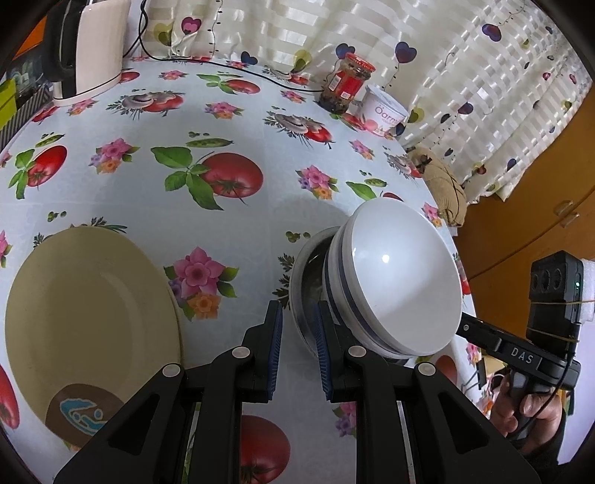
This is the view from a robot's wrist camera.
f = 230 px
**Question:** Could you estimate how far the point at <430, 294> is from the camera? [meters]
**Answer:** approximately 0.141 meters

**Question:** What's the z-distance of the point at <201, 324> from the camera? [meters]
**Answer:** approximately 0.149 meters

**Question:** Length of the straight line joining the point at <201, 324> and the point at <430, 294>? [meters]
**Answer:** approximately 0.165 meters

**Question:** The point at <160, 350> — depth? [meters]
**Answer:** approximately 0.106 meters

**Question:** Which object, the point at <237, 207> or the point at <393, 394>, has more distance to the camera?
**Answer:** the point at <237, 207>

